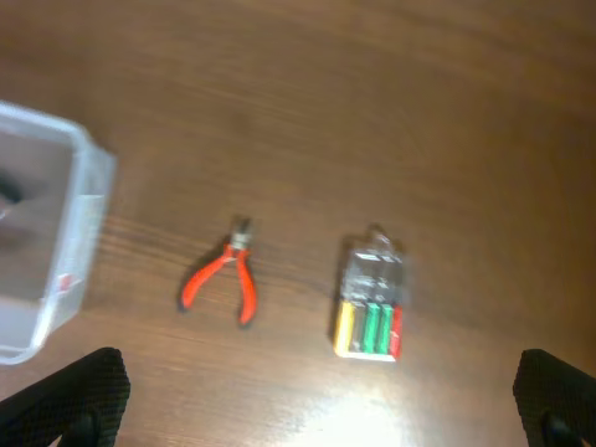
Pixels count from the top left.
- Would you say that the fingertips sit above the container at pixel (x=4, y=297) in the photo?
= no
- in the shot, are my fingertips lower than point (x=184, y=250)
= yes
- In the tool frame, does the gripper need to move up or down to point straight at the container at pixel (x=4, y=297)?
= down
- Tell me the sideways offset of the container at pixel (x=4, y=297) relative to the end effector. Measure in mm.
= left 300
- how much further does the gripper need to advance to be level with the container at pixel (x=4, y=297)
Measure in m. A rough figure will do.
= 0.24
